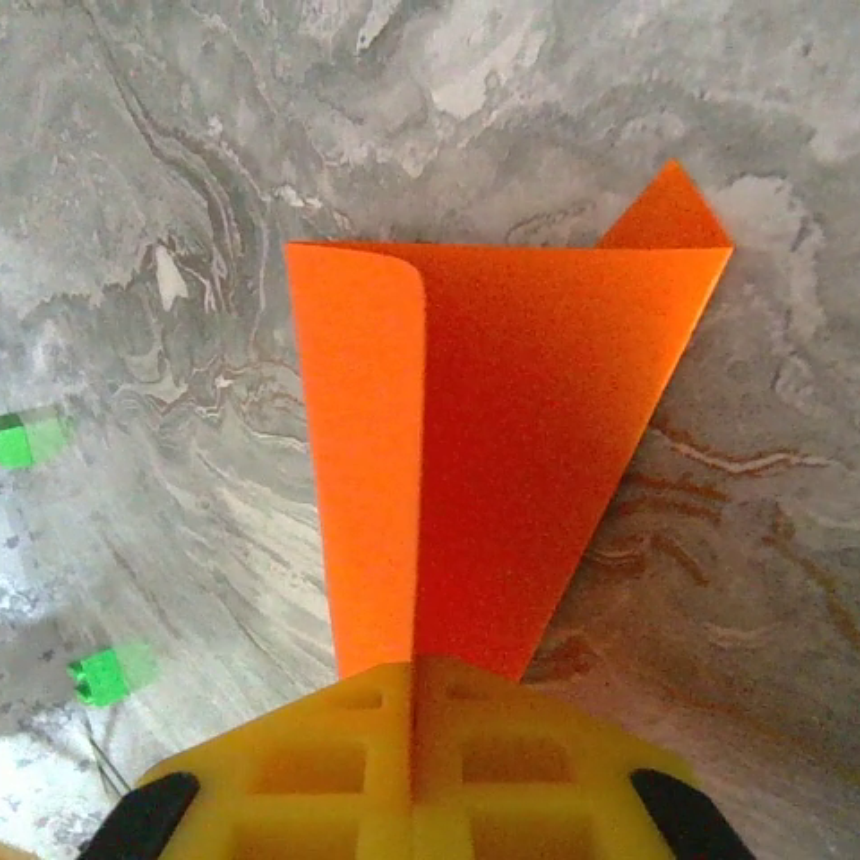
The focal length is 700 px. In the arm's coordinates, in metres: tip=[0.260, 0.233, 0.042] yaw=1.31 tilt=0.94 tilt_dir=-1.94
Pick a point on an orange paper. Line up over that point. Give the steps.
Orange paper: at (484, 384)
Going straight down, the gripper lands at: (501, 648)
Error right in the picture ~ 0.005 m (measured parallel to the ground, though from here the point appears left of the landing spot)
Error up in the picture ~ 0.044 m
Picture right, in the arm's axes = (cos(yaw), sin(yaw)) = (cos(1.31), sin(1.31)) = (0.258, 0.966)
Picture up, in the arm's axes = (-sin(yaw), cos(yaw)) = (-0.966, 0.258)
Move = error right * picture right + error up * picture up = 0.005 * (0.258, 0.966) + 0.044 * (-0.966, 0.258) = (-0.041, 0.016) m
Goal = tip + move = (0.260, 0.233) + (-0.041, 0.016) = (0.219, 0.249) m
Length of the move = sqrt((-0.041)**2 + 0.016**2) = 0.044 m
Lined up already (within 0.02 m)? 0.044 >= 0.02, so no
